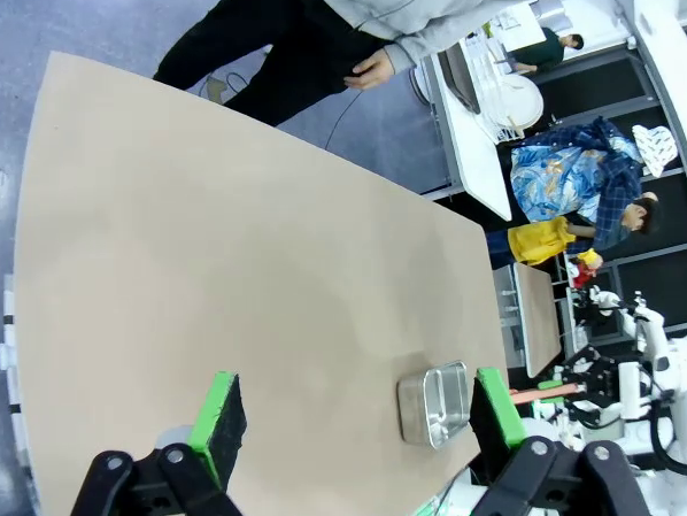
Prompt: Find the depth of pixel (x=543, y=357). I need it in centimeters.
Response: Roughly 222cm

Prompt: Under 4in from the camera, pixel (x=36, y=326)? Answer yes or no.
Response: No

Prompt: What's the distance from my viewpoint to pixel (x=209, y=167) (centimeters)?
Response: Roughly 43cm

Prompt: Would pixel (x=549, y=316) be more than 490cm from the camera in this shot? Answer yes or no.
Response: No

